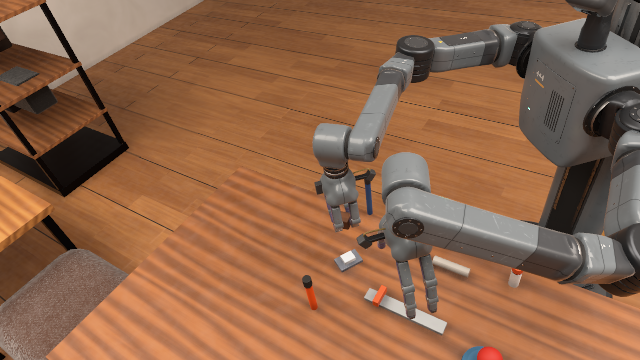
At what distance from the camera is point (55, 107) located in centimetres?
306.2

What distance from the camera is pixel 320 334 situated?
3.688 ft

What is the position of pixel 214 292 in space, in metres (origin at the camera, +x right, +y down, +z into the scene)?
(-0.308, 0.328, 1.261)

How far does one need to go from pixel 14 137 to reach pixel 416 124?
2.674 m

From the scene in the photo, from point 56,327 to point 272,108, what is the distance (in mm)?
2055

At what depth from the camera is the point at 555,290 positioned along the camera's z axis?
1126 millimetres

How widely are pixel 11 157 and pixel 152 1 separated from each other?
2.343 metres

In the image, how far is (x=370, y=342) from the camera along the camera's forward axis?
3.580ft

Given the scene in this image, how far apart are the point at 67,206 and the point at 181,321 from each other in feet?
6.782

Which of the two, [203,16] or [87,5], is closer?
[87,5]

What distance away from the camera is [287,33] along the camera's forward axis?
4.275 metres

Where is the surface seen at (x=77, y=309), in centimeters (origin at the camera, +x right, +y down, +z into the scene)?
(-106.0, 56.6, 188.9)

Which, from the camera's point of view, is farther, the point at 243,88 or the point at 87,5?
the point at 87,5

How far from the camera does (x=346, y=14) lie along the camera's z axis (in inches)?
173.78

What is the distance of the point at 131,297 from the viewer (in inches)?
50.70

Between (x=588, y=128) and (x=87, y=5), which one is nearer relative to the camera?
(x=588, y=128)

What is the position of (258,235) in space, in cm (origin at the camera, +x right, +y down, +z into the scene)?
(-19.9, 17.9, 139.7)

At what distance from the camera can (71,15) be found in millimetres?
4026

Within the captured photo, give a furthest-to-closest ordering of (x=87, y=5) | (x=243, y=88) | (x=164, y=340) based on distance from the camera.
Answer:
1. (x=87, y=5)
2. (x=243, y=88)
3. (x=164, y=340)

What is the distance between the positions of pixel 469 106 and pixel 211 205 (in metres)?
2.160

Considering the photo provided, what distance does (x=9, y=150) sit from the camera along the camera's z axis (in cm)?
329.7

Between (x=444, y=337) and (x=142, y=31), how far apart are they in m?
4.695

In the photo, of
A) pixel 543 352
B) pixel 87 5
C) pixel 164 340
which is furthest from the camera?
pixel 87 5
